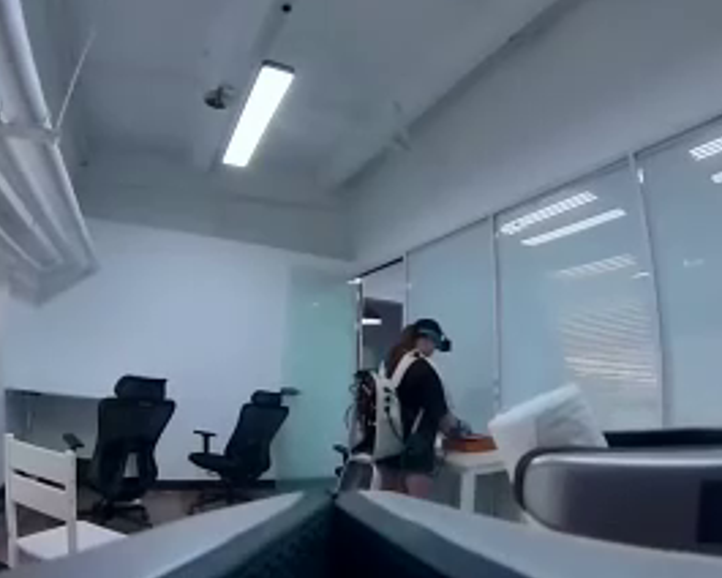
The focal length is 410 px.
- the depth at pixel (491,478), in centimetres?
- around 251.5 cm
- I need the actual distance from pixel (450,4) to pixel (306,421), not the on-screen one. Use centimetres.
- around 376.6 cm
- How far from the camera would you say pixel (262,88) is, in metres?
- around 2.239 m
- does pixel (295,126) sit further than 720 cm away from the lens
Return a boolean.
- false
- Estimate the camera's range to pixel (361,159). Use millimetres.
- around 4010 mm
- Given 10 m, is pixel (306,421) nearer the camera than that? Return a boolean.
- true
